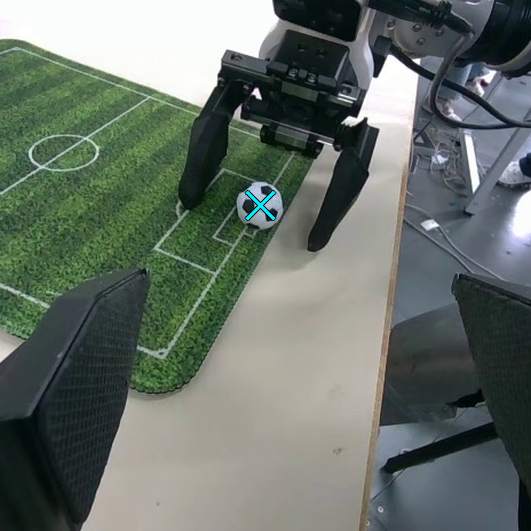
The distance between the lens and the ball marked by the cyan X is 0.212 m.
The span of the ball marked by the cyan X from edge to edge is 0.022 m.
